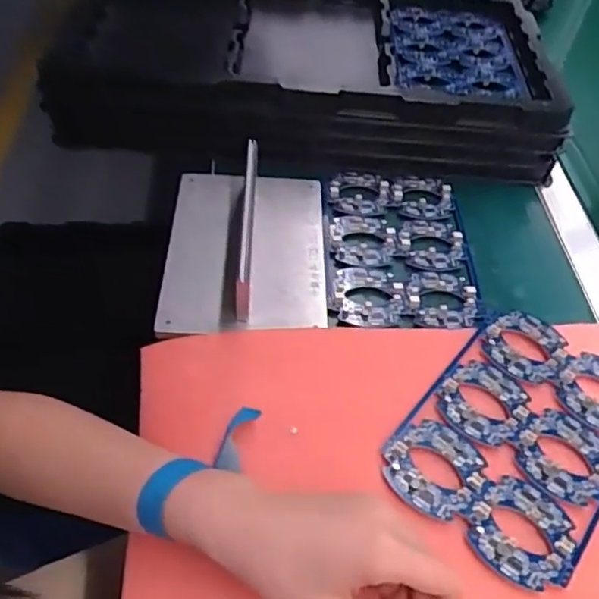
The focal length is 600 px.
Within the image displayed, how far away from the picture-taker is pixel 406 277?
54.2 cm

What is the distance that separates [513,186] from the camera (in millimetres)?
651

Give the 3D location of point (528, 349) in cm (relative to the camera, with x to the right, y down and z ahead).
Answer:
(18.6, 4.1, 48.5)

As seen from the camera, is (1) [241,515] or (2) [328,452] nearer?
(1) [241,515]

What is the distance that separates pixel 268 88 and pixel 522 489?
417 millimetres

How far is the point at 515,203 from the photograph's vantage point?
2.125 feet

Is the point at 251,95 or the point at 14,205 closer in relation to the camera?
the point at 251,95

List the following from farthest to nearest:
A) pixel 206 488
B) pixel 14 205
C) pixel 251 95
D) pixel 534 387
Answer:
pixel 14 205, pixel 251 95, pixel 534 387, pixel 206 488

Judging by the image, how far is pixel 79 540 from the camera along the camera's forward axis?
0.596 m

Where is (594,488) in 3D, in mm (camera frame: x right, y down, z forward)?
(202, 130, 411)

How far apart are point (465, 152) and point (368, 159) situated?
10.0 centimetres

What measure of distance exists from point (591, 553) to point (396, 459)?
13.4 cm

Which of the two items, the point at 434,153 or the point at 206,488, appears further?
the point at 434,153

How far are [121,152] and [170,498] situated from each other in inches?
17.32

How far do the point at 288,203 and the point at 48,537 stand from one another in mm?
406

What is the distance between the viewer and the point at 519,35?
0.712 meters

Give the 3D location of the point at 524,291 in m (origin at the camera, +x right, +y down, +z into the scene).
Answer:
(0.206, -0.007, 0.549)

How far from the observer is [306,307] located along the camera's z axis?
0.503 metres

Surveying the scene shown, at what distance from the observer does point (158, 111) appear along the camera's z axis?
1.978 ft

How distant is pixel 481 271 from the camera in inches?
21.94

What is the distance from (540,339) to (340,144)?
278mm

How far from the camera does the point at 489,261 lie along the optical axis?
569mm

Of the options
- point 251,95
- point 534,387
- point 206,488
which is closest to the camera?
point 206,488
